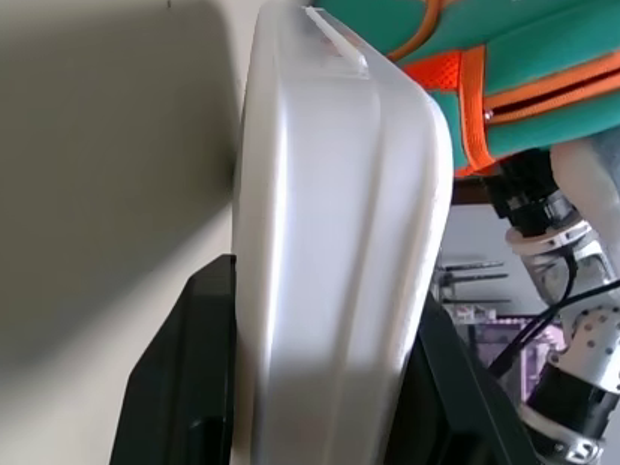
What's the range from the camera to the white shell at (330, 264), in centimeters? approximately 8.5 cm
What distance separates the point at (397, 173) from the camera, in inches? approximately 3.2 in
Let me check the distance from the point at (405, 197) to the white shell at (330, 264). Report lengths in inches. approximately 0.5 in
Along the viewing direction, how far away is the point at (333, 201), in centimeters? approximately 8.2 cm
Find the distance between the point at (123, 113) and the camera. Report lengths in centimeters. approximately 17.6 cm
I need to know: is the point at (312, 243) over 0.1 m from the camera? nope
